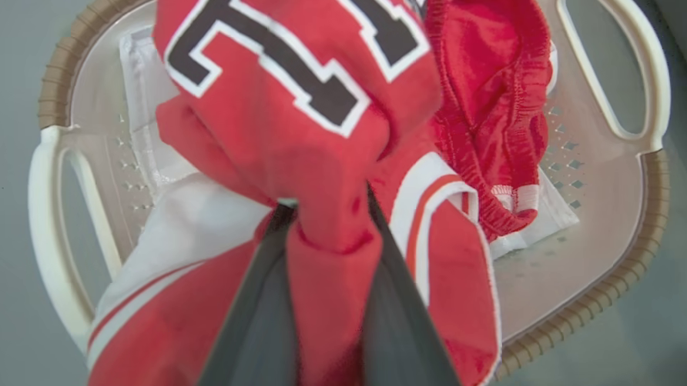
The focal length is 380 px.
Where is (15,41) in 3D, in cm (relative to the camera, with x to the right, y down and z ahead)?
(-27.0, -12.4, 27.5)

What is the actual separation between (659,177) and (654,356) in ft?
0.94

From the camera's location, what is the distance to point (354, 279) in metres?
0.07

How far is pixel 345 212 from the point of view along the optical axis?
67mm

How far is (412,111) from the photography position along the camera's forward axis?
7.7cm

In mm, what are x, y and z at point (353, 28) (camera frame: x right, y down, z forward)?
(2, -30, 67)

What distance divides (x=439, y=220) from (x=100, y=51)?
0.550 feet

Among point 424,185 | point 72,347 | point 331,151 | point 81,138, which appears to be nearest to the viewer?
point 331,151

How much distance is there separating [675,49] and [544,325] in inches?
15.87

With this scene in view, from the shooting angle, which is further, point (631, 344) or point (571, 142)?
point (631, 344)

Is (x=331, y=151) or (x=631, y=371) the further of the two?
(x=631, y=371)

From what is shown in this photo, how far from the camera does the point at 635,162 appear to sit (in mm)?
221

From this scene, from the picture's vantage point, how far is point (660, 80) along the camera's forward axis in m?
0.20

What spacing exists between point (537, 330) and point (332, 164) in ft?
0.59

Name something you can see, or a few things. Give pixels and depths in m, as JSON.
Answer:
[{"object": "basket", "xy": [648, 228], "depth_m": 0.213}, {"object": "shorts", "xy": [494, 90], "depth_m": 0.222}, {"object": "jersey", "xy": [286, 44], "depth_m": 0.068}, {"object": "flat white sheet", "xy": [148, 90], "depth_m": 0.193}]

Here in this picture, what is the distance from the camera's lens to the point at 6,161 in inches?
10.79

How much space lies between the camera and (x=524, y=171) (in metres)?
0.25

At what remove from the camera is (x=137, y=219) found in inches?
8.04
